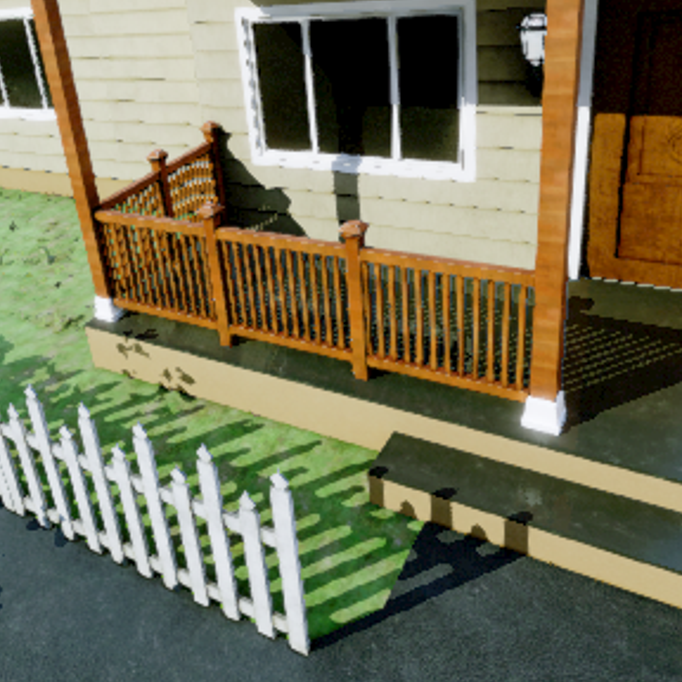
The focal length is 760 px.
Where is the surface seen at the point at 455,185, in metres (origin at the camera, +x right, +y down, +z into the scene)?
(0.86, -1.25, 6.12)

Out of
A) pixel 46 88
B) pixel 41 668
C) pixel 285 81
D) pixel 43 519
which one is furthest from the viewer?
pixel 46 88

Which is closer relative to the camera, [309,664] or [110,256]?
[309,664]

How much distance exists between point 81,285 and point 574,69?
5269 mm

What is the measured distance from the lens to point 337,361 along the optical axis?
17.4 ft

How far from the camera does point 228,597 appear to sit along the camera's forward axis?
4115mm

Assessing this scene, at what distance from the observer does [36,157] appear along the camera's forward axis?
9277 mm

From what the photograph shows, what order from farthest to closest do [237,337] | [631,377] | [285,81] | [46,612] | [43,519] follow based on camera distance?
[285,81] > [237,337] > [631,377] > [43,519] > [46,612]

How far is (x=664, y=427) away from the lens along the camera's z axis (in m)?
4.66

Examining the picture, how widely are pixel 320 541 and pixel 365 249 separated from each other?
171cm

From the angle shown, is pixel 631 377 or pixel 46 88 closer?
pixel 631 377

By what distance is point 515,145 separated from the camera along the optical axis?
5752mm

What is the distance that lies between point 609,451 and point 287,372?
1.93 metres

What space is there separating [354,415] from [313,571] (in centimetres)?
105

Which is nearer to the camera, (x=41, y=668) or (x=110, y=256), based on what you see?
(x=41, y=668)

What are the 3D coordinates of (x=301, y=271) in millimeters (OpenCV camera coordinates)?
(-277, -469, 4906)

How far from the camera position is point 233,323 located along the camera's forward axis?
5439mm

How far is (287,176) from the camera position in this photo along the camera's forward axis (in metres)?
6.71

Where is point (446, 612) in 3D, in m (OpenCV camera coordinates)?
(0.48, 1.33, 4.22)

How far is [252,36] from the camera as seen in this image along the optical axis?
6.15m

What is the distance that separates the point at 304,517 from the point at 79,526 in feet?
4.45

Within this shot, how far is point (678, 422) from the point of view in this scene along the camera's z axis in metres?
4.70

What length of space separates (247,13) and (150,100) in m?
2.41
